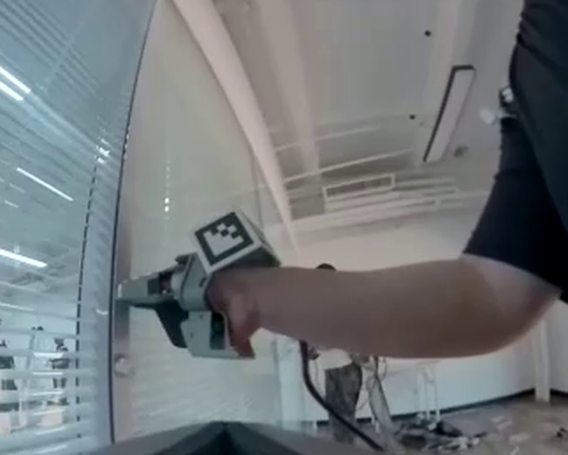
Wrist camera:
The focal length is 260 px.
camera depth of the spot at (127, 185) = 16in.
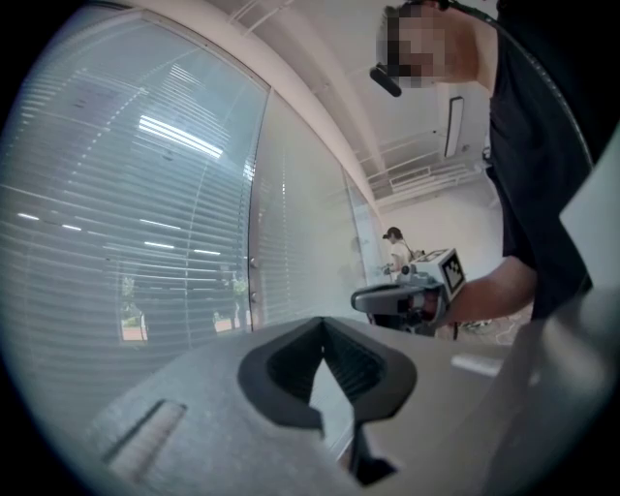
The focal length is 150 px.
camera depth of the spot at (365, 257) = 54in.
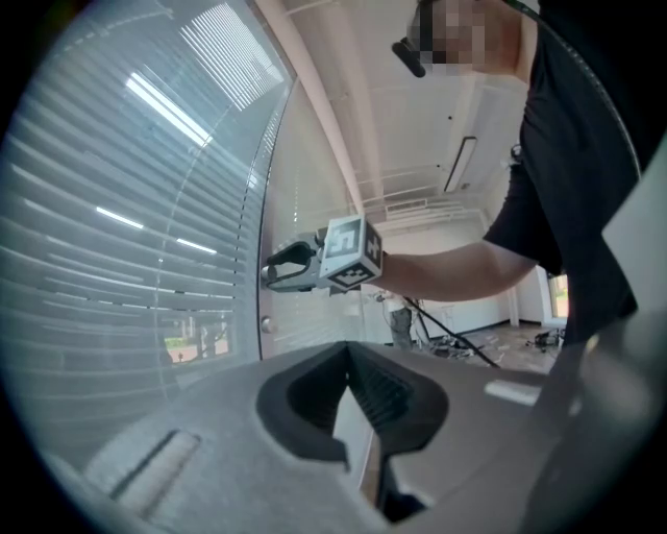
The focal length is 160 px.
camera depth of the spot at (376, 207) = 141in.
